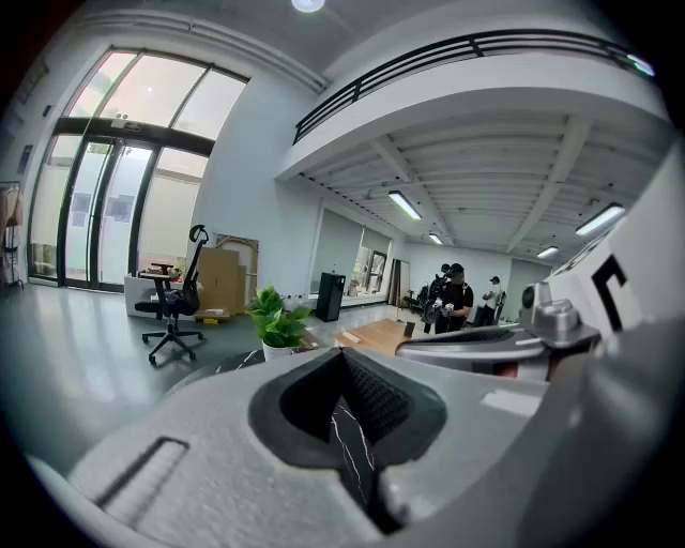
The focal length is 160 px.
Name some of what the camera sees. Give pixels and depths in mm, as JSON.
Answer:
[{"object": "plant", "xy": [279, 318], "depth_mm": 510}]

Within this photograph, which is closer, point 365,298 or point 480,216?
point 480,216

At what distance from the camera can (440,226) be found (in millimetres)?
3566

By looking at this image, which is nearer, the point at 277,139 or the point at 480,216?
the point at 277,139

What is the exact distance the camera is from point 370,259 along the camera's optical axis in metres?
5.255

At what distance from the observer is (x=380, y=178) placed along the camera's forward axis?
2502 millimetres

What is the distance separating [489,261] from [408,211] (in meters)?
3.681

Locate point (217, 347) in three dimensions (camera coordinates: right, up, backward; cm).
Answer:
(-132.2, -81.3, -137.1)

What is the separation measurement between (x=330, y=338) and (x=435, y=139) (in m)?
3.207

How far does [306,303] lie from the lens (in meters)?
3.543

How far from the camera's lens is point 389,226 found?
5256mm

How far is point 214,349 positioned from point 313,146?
260.4 centimetres

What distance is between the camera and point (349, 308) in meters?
4.607

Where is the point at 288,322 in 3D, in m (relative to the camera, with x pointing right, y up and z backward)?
(-0.189, -0.182, -0.538)

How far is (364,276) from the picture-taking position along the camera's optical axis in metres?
5.247

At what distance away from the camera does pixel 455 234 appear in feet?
14.415

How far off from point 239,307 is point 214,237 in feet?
3.884

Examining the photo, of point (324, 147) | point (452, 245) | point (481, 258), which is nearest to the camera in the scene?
point (324, 147)
